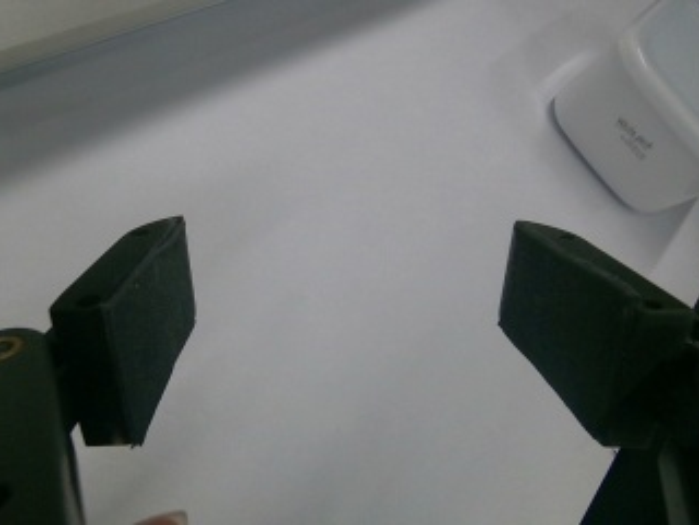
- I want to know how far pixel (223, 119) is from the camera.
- The range from the camera to pixel (223, 119) is 21.9 centimetres.
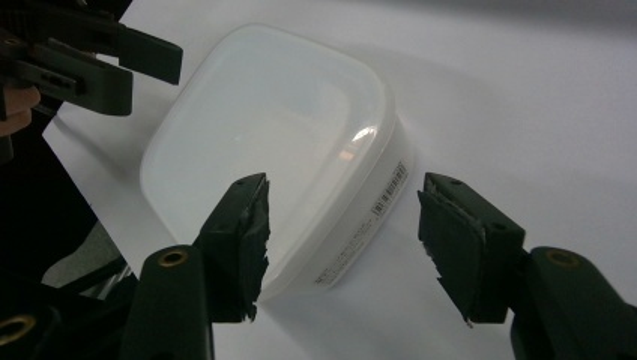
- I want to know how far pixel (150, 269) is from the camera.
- The range from the camera to pixel (150, 269) is 6.7 centimetres.
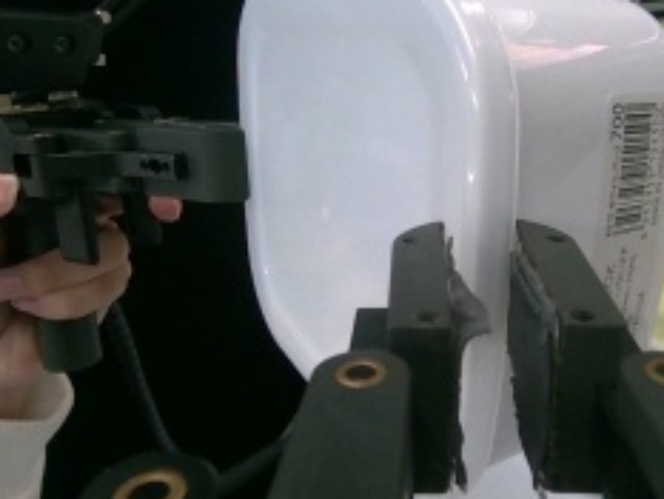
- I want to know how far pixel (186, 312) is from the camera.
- The range from the camera to pixel (186, 312) is 125.6 centimetres.
